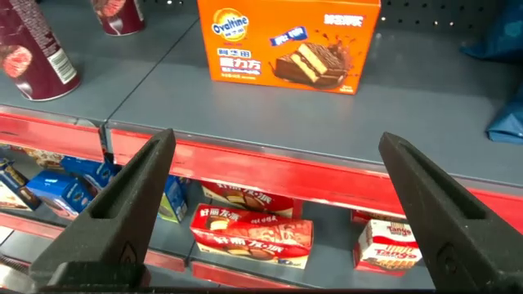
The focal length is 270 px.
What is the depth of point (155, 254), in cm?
61.5
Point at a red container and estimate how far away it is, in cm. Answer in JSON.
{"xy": [117, 13], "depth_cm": 40.8}
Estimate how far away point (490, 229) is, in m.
0.07
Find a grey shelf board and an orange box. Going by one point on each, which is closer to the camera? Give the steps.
Grey shelf board: at (433, 95), depth ~ 31.8 cm
Orange box: at (283, 43), depth ~ 28.6 cm
Depths: 28.6 < 31.8
Answer: orange box
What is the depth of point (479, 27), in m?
0.41
